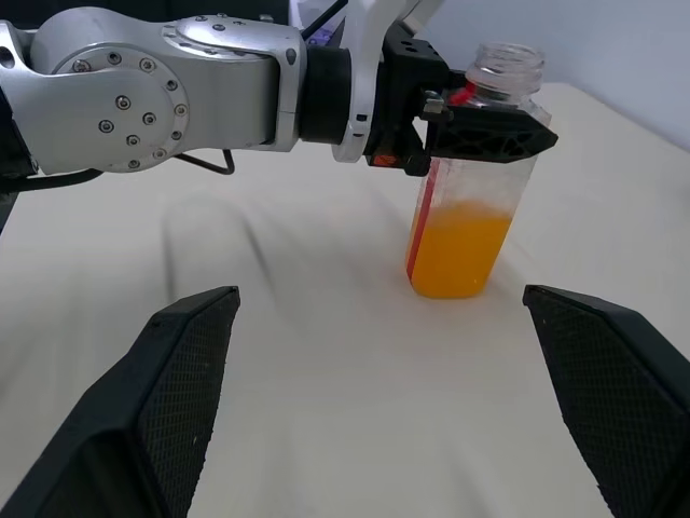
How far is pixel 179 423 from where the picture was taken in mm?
67

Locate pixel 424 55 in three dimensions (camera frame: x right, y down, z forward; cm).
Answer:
(4.1, -9.6, 19.6)

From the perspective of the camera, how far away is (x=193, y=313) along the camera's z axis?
79mm

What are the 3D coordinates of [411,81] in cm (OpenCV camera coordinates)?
(3.5, -8.5, 19.9)

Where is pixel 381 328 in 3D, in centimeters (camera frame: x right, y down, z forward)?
(2.8, 4.1, 26.3)

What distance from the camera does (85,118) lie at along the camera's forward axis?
0.551ft

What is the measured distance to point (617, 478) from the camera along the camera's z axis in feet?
0.229

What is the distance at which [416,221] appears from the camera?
277 mm

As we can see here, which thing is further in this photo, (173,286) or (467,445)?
(173,286)

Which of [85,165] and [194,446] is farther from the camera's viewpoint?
[85,165]

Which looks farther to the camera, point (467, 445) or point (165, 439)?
point (467, 445)

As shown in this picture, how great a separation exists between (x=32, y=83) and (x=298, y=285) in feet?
0.571

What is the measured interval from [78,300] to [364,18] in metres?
0.225

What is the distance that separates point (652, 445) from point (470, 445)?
16.2 cm

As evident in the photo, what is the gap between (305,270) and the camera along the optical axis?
296 millimetres

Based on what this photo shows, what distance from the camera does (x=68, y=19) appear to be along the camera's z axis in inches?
6.44

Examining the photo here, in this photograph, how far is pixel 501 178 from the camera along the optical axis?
0.760ft

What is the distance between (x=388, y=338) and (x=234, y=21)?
18.6cm

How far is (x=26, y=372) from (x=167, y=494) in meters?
0.208

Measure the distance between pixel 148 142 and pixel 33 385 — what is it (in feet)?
0.455

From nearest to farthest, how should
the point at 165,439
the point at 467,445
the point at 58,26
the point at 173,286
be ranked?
the point at 165,439 < the point at 58,26 < the point at 467,445 < the point at 173,286

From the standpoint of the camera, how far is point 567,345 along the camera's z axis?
3.36 inches

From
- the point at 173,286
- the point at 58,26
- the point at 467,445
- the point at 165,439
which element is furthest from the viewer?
the point at 173,286
